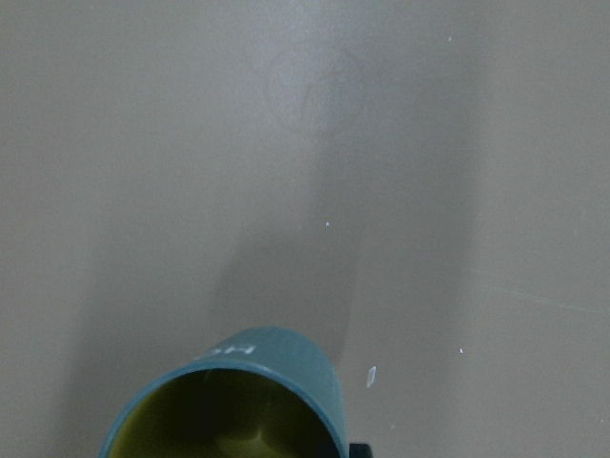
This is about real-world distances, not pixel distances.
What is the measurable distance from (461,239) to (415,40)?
145 mm

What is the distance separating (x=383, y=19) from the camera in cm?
31.5

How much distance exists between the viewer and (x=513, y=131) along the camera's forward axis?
311mm

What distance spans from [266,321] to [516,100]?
233 mm

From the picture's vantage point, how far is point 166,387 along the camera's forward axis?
0.643 feet

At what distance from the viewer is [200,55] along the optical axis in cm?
30.1

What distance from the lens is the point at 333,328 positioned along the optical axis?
0.283 m

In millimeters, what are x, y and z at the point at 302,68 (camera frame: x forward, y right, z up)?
(305, -2, 110)

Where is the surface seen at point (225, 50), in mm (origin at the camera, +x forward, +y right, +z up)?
(303, -55, 122)

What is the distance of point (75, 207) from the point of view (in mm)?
281

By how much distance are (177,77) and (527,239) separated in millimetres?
262

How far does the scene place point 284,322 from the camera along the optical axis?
281 mm

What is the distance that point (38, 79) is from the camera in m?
0.290

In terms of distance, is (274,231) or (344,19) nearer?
(274,231)

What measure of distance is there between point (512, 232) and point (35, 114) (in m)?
0.327

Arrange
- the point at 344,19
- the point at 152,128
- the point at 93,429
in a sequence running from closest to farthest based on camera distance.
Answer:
the point at 93,429 → the point at 152,128 → the point at 344,19

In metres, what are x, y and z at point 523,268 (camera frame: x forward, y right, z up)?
(0.298, 0.147, -0.028)

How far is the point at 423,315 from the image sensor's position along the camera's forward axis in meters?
0.288

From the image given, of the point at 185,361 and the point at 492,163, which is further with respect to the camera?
the point at 492,163

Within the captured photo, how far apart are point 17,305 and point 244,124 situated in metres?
0.181

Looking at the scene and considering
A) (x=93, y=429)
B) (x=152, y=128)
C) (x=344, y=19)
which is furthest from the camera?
(x=344, y=19)

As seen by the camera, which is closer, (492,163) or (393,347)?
(393,347)

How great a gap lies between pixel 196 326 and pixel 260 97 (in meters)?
0.157
